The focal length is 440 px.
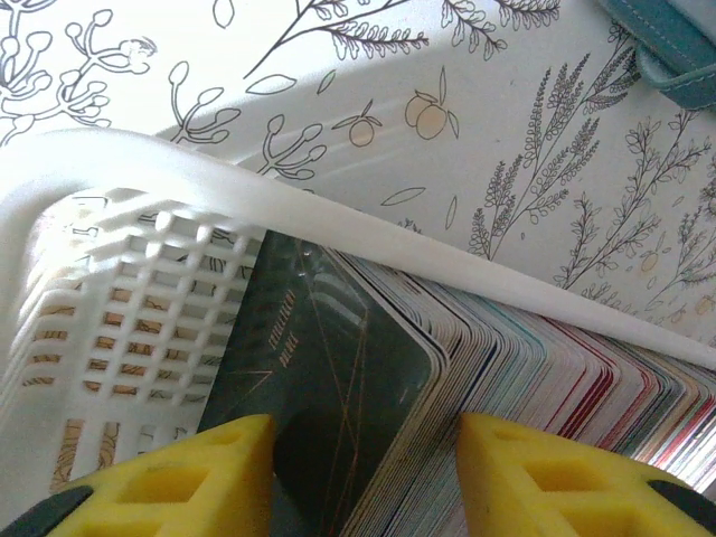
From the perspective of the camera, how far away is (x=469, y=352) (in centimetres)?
7.7

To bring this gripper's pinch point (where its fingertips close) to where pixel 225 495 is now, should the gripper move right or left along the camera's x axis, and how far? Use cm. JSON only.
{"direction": "left", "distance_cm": 2.0}

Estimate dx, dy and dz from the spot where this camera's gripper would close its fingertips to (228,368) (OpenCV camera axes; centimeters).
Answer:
(-3.7, -0.9, 2.3)

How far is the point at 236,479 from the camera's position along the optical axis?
0.212 ft

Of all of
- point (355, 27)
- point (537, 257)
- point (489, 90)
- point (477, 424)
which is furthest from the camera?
point (537, 257)

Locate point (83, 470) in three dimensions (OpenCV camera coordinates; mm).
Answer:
(-77, 56, 119)

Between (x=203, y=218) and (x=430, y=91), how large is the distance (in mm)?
67

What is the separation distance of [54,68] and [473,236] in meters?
0.117

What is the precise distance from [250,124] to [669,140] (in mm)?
150

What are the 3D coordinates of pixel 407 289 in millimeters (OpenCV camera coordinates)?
(9, 4, 85)

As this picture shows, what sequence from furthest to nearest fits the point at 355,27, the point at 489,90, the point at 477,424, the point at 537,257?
the point at 537,257, the point at 489,90, the point at 355,27, the point at 477,424

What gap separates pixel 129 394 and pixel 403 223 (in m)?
0.092

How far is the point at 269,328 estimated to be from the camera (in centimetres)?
10.1

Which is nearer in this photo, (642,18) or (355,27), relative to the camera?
(355,27)

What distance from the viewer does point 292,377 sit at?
3.62 inches

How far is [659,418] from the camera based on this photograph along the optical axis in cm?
12.8

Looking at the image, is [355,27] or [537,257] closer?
[355,27]

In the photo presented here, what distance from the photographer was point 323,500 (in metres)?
0.083

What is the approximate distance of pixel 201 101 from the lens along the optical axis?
0.096 m

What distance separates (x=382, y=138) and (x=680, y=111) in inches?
4.54

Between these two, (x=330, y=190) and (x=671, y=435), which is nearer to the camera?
(x=330, y=190)

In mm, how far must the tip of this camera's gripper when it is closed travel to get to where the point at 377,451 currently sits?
18

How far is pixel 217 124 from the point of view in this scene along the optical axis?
10.0 centimetres

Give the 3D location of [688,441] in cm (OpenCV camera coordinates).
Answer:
(11.1, 5.9, 14.7)

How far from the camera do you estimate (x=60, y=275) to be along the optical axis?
0.326 feet

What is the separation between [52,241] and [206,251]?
0.032 metres

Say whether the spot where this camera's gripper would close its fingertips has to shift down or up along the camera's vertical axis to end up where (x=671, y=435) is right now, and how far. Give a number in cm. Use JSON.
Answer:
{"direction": "down", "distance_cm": 1.8}
